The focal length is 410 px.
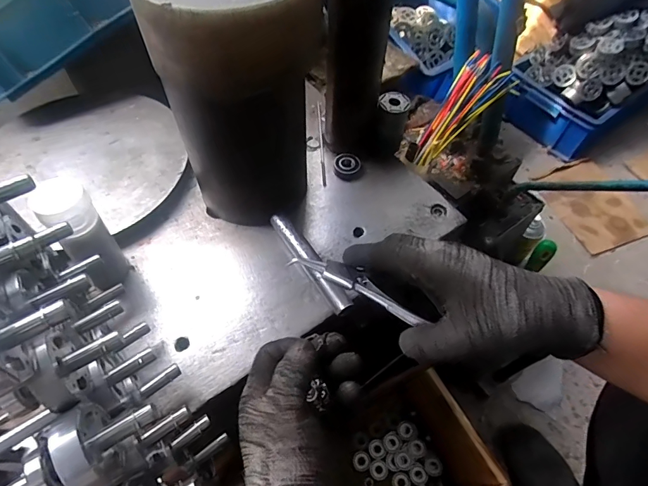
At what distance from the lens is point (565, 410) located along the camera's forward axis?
799 mm

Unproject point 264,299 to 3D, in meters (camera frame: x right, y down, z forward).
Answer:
(-0.063, 0.059, 0.431)

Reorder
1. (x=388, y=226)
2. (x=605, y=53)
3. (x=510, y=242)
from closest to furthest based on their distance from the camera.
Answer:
(x=388, y=226) → (x=510, y=242) → (x=605, y=53)

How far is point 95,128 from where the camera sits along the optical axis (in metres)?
0.544

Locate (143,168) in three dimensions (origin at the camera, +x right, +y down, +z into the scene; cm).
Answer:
(-22.4, -9.2, 50.2)

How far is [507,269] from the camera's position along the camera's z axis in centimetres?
30.0

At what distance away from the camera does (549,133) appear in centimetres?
117.8

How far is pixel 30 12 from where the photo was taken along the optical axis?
485mm

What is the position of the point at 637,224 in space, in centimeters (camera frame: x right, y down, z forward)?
(79.8, -4.8, 107.2)

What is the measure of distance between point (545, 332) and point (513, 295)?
0.030m

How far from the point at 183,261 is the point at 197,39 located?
24.8 centimetres

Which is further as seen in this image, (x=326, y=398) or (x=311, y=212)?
(x=311, y=212)

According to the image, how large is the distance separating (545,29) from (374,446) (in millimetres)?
1299

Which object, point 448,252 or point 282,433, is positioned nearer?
point 282,433

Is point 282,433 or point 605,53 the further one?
point 605,53

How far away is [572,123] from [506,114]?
21.2 centimetres

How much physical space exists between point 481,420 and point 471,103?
22.59 inches

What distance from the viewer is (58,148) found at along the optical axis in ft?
1.702

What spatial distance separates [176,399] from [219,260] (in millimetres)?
151

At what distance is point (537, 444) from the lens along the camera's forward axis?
2.400 feet

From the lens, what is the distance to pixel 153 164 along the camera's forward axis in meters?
0.507

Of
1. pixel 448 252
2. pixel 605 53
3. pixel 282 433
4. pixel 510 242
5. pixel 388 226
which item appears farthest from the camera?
pixel 605 53

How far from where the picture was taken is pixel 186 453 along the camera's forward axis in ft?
1.157
